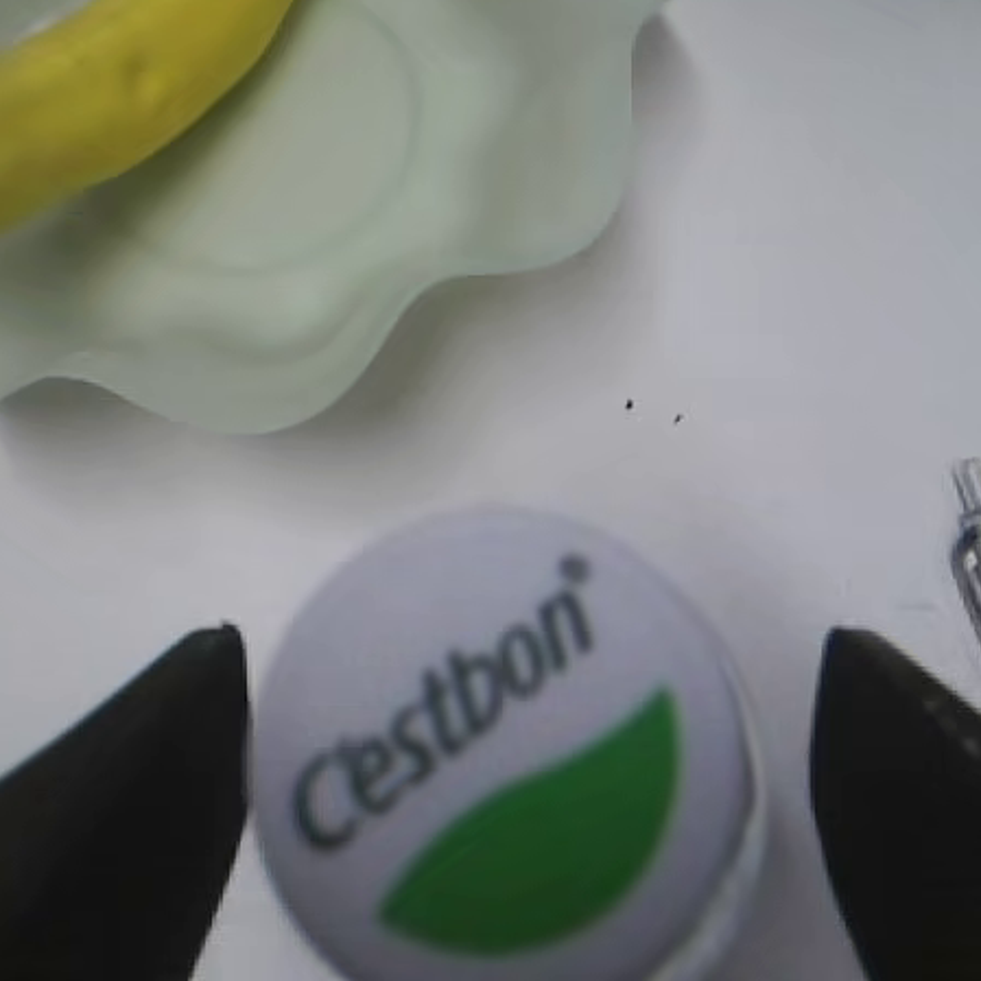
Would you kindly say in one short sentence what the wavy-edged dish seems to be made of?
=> It seems to be made of plastic.
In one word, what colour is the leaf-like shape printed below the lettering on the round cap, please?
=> Green
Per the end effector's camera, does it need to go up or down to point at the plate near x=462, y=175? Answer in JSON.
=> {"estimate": "up"}
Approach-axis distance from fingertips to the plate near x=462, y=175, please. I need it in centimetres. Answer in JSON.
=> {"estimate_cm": 18.0}
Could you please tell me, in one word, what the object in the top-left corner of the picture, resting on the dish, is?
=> Banana
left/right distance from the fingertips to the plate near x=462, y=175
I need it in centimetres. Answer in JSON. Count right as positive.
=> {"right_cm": -1.4}
